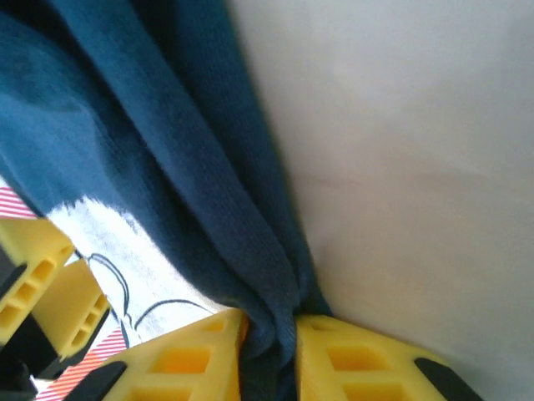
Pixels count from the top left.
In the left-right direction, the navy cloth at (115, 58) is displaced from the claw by 30 mm left.
